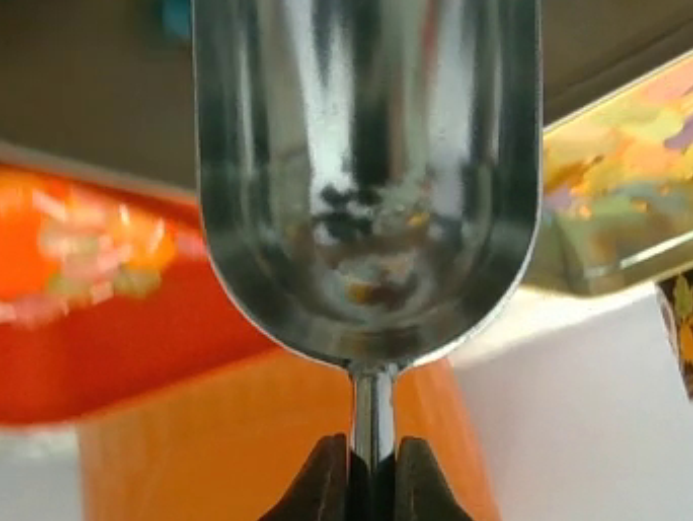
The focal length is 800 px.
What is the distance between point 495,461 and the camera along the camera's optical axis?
28.45 inches

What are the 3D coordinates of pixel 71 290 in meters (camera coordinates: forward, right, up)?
(0.364, -0.121, -0.014)

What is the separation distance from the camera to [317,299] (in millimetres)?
126

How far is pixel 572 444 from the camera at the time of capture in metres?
0.68

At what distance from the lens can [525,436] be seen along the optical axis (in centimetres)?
70.7

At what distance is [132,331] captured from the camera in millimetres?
370

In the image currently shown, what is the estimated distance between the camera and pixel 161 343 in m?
0.36

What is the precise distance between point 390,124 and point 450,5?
0.02 meters

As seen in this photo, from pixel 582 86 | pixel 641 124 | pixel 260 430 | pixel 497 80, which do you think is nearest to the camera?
pixel 497 80

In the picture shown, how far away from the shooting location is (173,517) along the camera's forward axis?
17.33 inches

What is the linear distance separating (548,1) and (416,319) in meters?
0.11

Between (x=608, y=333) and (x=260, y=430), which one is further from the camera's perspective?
(x=608, y=333)

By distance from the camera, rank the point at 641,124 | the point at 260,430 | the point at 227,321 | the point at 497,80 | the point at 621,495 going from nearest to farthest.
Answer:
the point at 497,80, the point at 641,124, the point at 227,321, the point at 260,430, the point at 621,495

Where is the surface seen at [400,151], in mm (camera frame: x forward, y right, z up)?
(121, 8, 16)

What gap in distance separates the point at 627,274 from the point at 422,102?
28.5 cm

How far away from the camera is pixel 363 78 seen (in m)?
0.12

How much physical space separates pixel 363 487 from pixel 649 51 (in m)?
0.12

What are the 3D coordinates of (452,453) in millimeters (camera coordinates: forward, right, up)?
(468, 64, -116)

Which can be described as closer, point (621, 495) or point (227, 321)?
point (227, 321)

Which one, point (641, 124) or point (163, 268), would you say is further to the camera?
point (163, 268)

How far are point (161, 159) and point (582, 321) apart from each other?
0.56m

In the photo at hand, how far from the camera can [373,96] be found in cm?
12.0

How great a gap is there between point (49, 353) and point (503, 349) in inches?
17.45
